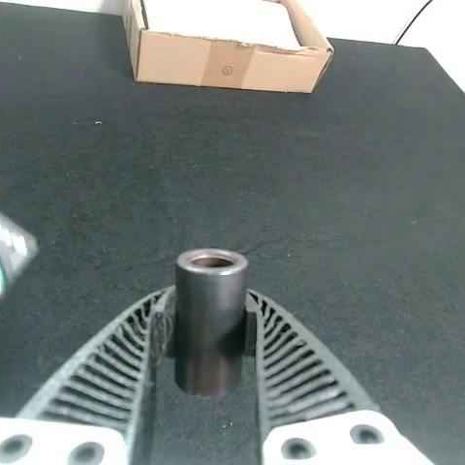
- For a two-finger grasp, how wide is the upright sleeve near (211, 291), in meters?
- 0.019 m.
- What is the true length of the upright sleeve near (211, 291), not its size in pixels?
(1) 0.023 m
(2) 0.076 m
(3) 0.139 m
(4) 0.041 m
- (4)
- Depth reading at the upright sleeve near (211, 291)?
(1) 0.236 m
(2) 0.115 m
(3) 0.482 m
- (2)
